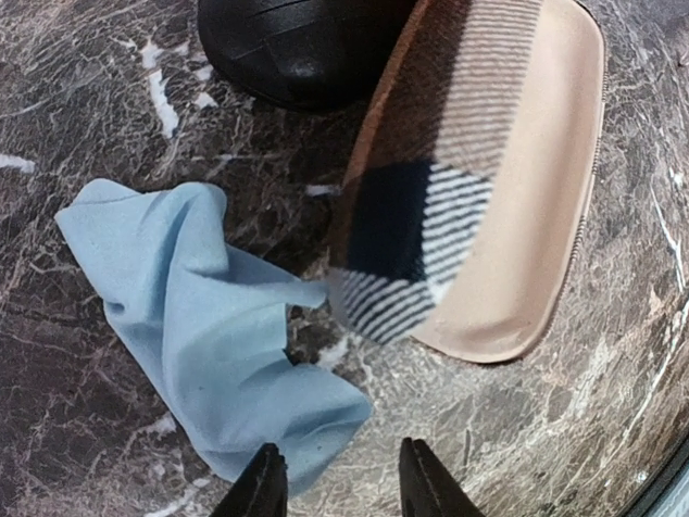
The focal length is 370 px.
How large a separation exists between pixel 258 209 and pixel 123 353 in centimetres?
6.6

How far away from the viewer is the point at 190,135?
108mm

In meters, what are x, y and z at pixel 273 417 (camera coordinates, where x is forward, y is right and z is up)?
(0.098, -0.020, -0.045)

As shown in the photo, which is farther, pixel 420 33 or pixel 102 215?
pixel 102 215

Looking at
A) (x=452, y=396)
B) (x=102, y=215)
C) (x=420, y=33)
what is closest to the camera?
(x=420, y=33)

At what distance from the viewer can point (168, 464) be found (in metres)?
0.107

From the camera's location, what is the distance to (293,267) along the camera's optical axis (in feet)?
0.380

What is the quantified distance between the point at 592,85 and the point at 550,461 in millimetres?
165

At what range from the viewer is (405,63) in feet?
0.202

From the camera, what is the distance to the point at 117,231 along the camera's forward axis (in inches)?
3.65

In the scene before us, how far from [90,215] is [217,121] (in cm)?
5.0

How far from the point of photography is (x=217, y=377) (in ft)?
0.305

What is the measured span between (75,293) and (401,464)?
0.114m

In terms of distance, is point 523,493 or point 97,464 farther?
point 523,493

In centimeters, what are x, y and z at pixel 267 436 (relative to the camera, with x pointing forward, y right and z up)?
(9.6, -2.2, -5.0)

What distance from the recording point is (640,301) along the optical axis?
0.495 feet

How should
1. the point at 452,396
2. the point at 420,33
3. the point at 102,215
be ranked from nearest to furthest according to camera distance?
the point at 420,33 < the point at 102,215 < the point at 452,396

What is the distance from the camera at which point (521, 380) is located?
13.4 cm

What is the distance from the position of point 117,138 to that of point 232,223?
50mm

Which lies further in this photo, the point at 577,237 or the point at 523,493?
the point at 523,493

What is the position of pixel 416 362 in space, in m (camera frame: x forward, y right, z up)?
(0.125, 0.025, -0.036)

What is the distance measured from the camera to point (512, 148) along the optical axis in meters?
0.125

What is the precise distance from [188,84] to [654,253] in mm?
231
